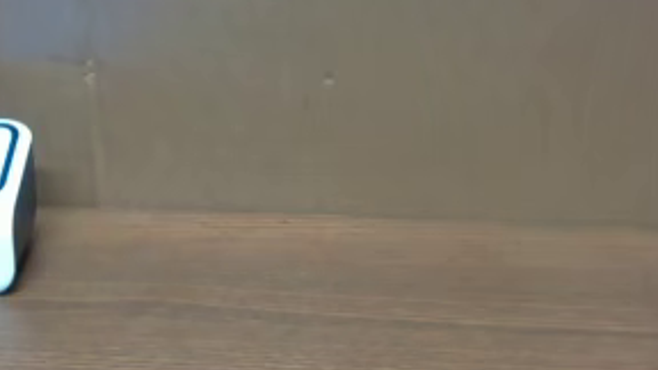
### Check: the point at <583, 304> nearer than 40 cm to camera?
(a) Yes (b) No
b

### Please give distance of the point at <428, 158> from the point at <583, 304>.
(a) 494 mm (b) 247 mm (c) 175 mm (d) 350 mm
c

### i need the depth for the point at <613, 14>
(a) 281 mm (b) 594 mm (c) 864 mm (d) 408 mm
b

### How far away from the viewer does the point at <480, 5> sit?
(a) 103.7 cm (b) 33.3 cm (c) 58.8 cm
c

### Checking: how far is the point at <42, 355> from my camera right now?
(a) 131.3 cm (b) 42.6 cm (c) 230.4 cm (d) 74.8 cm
b

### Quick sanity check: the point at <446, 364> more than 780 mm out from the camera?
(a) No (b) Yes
a

